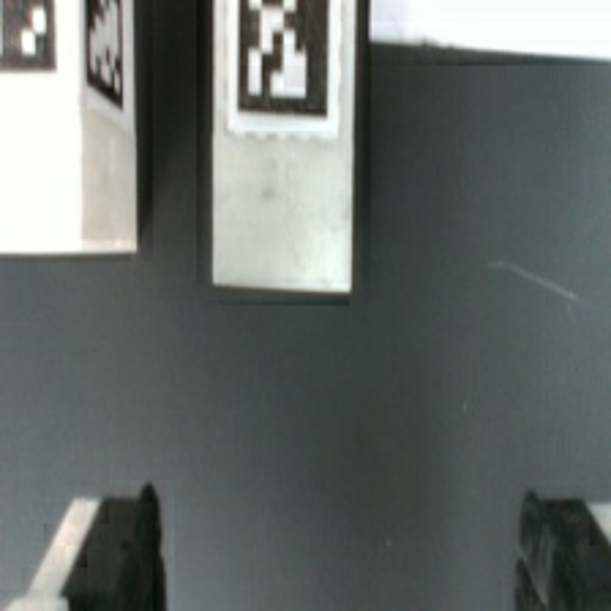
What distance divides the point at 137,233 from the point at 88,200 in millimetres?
24

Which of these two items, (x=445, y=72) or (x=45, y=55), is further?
(x=445, y=72)

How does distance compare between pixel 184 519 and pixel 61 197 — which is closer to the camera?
pixel 61 197

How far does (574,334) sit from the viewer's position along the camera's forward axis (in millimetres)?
127

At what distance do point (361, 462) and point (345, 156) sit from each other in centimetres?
5.6

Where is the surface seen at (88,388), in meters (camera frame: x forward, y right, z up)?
(0.130, -0.067, -0.015)

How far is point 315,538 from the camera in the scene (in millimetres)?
130

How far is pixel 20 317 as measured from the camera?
0.427 feet

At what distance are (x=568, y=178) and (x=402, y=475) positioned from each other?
6.9 cm

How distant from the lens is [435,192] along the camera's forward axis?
127mm

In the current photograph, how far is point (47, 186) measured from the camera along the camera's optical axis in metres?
0.101

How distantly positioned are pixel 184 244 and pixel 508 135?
0.097 m

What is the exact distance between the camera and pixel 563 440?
127 millimetres

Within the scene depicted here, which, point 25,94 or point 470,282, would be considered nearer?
point 25,94

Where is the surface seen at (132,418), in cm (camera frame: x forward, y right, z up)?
(13.0, -5.3, -2.0)

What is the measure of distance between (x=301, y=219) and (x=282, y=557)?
0.064 m

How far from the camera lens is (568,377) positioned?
0.127m

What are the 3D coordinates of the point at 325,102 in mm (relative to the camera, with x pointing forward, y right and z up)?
(96, 4, 25)

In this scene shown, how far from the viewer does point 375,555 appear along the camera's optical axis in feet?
0.425

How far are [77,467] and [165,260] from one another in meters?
0.044

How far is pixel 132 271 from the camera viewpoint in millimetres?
129
